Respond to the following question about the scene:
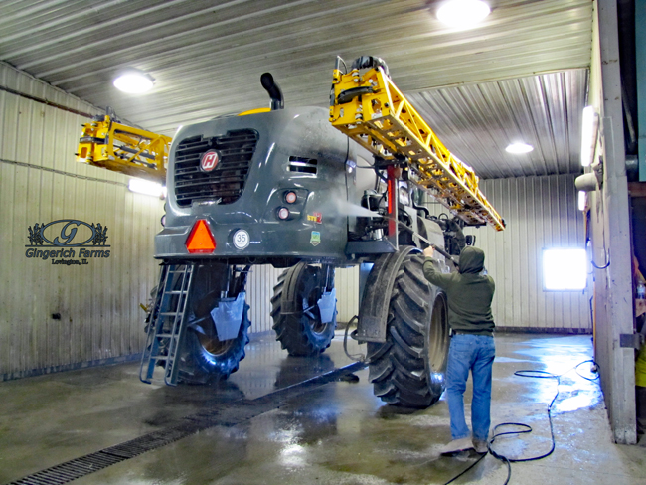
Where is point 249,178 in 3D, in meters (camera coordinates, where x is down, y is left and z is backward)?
(-0.66, 0.75, -5.11)

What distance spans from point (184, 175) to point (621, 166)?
4343 millimetres

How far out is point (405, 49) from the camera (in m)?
7.02

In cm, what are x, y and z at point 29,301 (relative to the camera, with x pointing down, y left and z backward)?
(89, 440, -747)

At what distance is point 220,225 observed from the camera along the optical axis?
201 inches

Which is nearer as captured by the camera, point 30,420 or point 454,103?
point 30,420

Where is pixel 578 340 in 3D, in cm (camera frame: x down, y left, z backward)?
(231, -603, -1174)

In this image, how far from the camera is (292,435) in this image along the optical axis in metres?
4.59

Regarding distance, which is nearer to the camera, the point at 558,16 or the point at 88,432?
the point at 88,432

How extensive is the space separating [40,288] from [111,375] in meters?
1.72

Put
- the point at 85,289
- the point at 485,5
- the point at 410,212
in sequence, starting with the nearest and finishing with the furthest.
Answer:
the point at 485,5
the point at 410,212
the point at 85,289

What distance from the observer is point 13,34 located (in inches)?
261

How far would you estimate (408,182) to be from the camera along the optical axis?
7.00 meters

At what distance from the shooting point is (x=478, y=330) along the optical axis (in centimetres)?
423

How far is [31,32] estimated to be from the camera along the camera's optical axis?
6586mm

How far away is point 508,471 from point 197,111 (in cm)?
812

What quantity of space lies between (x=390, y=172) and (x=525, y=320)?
9651 mm

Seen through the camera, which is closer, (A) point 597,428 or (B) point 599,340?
(A) point 597,428

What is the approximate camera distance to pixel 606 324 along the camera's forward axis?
508cm

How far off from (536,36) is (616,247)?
11.6 ft

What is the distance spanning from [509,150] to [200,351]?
847cm

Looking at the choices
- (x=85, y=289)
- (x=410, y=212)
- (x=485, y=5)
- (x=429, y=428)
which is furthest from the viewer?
(x=85, y=289)

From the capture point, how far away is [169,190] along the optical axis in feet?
18.4
